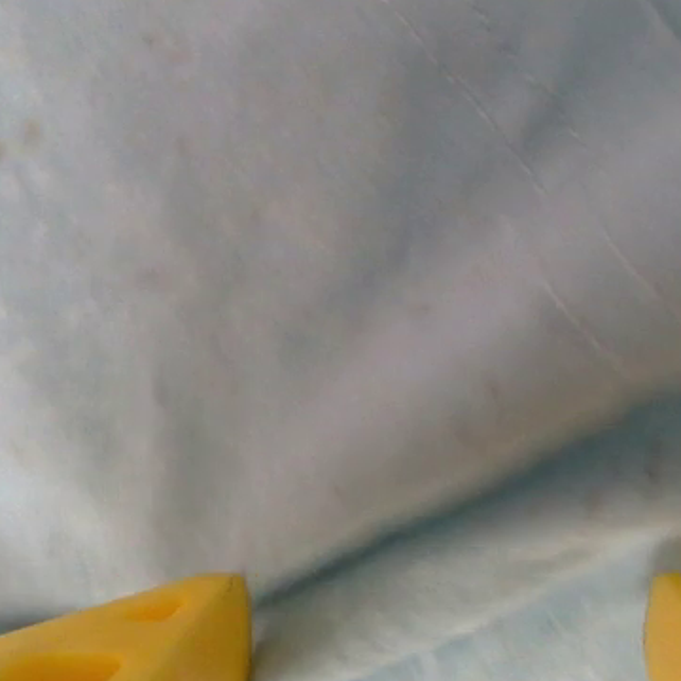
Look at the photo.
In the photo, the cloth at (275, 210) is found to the left of the gripper.
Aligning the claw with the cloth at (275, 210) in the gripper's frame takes 2.1 centimetres to the left and 4.6 centimetres up.
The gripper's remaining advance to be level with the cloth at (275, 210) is 1.9 centimetres.
